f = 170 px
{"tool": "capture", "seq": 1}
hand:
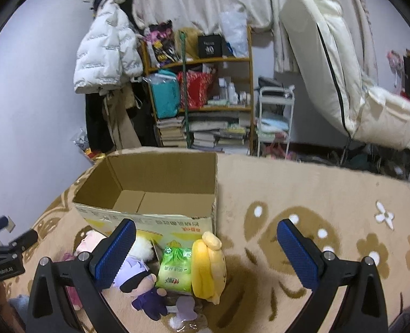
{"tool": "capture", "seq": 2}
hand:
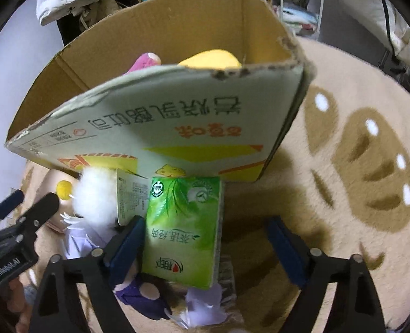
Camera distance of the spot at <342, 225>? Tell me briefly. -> 10.0 cm.
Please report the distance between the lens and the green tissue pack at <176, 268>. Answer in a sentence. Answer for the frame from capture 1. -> That's 20.5 cm.
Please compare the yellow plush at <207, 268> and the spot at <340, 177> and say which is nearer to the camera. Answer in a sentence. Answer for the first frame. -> The yellow plush at <207, 268> is nearer.
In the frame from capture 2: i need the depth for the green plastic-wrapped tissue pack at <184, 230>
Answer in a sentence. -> The green plastic-wrapped tissue pack at <184, 230> sits about 9.6 cm away.
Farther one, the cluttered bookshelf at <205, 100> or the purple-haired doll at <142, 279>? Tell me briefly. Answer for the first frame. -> The cluttered bookshelf.
